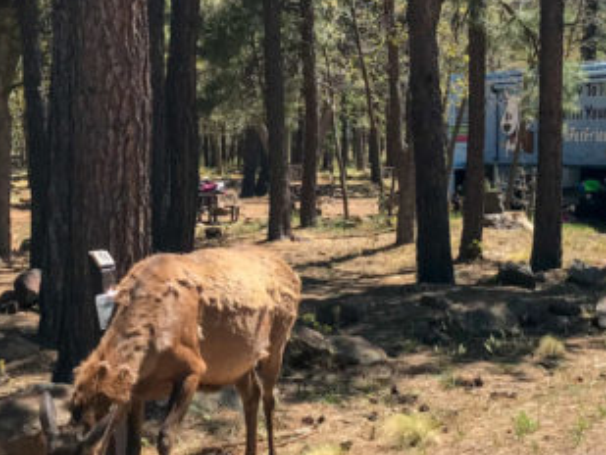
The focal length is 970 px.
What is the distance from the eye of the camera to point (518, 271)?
44.2ft

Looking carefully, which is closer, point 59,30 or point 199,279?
point 199,279

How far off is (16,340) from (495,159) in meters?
20.0

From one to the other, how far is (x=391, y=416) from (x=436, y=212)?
20.4 feet

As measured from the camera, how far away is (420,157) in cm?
1386

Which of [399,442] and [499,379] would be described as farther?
[499,379]

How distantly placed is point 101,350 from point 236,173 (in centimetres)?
6693

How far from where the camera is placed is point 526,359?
9.99 metres

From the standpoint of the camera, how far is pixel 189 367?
5.96m

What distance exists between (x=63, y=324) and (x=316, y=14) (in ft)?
51.2

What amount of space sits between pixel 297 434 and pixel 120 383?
2662mm

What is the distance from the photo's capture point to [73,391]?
565 cm

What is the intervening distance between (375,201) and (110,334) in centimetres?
3240

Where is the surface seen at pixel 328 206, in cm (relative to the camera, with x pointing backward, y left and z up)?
(-3519, -95, 76)

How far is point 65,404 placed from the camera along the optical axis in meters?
6.01

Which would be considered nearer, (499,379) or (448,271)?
(499,379)

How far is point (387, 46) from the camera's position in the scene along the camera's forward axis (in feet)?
74.3

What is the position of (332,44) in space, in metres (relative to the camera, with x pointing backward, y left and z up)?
(-26.18, -0.81, 5.00)

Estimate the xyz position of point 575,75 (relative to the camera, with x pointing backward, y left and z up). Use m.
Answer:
(-16.45, -4.73, 2.63)

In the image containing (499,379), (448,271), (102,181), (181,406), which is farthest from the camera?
(448,271)

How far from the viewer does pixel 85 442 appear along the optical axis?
5365 mm

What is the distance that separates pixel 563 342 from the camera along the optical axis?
10649 millimetres

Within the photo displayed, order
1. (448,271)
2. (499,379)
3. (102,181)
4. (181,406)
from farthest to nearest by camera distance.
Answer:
(448,271) → (499,379) → (102,181) → (181,406)
